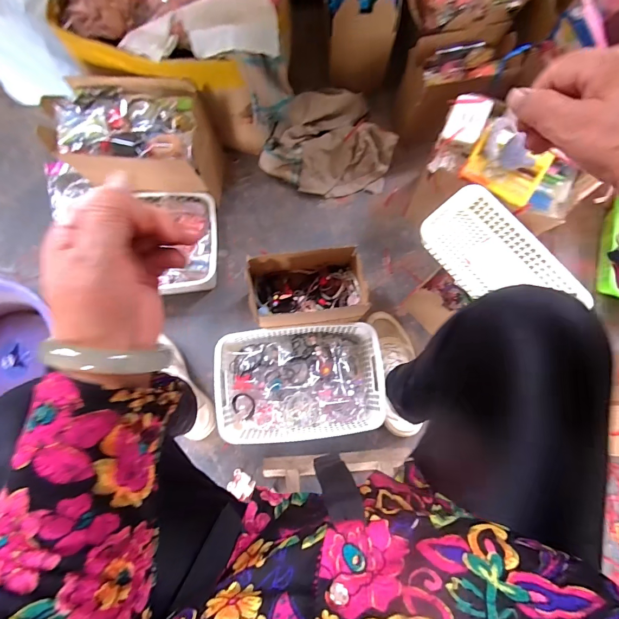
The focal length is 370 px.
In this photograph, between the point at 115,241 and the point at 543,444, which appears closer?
the point at 115,241

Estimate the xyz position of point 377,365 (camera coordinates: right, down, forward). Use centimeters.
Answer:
(12.5, 10.2, 67.4)

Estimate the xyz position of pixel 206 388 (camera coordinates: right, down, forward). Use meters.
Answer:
(-0.205, 0.158, 0.731)

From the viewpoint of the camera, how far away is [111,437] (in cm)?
22.0

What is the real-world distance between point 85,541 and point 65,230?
7.24 inches

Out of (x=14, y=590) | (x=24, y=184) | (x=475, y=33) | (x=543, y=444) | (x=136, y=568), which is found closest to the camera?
(x=14, y=590)

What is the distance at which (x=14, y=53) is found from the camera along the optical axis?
0.74 meters

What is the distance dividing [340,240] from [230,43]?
1.352ft

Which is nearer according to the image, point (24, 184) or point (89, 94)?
point (89, 94)

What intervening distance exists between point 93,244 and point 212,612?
21.9 cm

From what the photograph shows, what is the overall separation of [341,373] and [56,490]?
21.17 inches

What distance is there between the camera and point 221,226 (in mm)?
803

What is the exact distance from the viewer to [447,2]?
67.0 centimetres

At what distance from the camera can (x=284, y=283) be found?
2.317ft

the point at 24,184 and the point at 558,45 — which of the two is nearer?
the point at 558,45

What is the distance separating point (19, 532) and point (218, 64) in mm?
652

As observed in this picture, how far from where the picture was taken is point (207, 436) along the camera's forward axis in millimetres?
734

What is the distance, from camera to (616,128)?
208 mm

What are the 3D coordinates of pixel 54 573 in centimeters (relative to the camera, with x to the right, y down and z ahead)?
(-14.6, 15.1, 21.0)

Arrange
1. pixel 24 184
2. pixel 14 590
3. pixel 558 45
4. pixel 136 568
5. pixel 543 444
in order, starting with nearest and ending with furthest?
pixel 14 590, pixel 136 568, pixel 543 444, pixel 558 45, pixel 24 184

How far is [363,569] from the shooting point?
0.702 ft

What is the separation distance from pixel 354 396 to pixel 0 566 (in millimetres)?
570

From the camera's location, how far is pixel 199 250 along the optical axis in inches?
27.74
